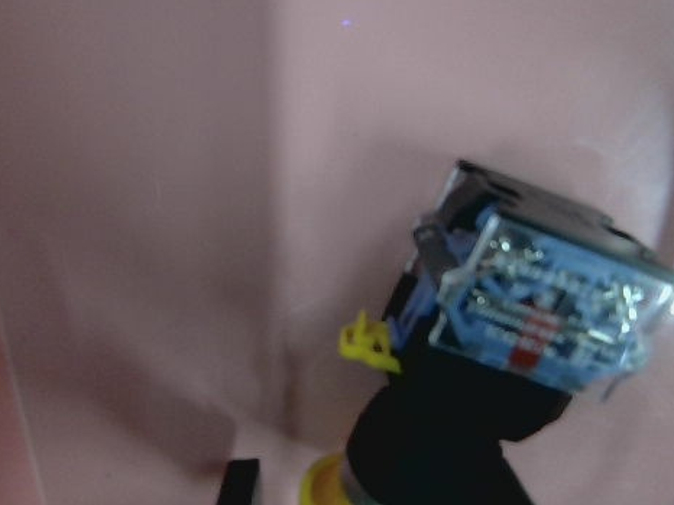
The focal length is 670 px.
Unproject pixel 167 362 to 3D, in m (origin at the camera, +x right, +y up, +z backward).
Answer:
(-0.036, -0.023, -0.141)

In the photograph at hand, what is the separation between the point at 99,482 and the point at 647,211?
0.133 metres

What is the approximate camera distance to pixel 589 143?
0.401 feet

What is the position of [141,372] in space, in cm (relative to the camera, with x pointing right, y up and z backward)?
(-4.2, -2.6, -14.2)

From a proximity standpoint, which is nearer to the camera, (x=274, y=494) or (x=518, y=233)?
(x=518, y=233)

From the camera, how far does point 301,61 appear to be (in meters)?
0.114

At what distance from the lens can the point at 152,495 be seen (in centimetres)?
15.7

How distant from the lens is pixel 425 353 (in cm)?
10.7

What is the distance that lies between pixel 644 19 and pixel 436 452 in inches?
3.16

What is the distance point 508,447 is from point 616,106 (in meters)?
0.080

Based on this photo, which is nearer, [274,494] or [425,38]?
[425,38]

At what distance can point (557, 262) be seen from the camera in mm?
98

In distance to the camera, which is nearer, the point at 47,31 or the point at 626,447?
the point at 47,31

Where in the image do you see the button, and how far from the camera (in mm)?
[451, 455], 111 mm

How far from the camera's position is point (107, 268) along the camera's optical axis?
0.130 m

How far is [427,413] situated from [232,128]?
0.195ft

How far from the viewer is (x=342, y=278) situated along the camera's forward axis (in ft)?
0.437

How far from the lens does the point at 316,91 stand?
116 mm
